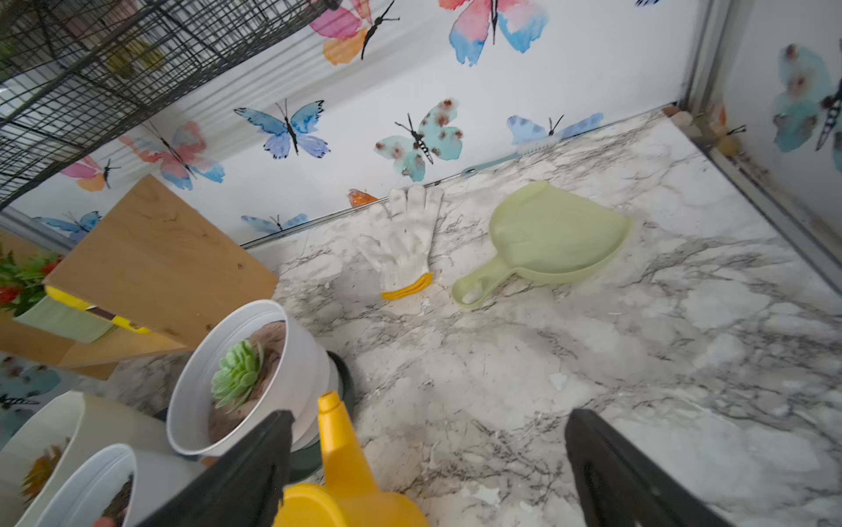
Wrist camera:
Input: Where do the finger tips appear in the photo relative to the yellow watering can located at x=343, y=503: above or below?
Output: above
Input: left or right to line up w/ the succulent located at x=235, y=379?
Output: left
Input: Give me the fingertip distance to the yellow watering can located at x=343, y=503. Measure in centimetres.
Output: 12.4 centimetres
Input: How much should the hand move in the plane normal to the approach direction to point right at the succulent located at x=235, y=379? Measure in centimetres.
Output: left: 17.1 centimetres, down: 11.3 centimetres
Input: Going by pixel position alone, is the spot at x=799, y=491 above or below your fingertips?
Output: below
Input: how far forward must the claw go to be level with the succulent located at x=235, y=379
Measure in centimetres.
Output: 12.5 centimetres
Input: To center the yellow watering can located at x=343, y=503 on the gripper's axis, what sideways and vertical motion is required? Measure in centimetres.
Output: left: 5.2 centimetres, down: 10.8 centimetres
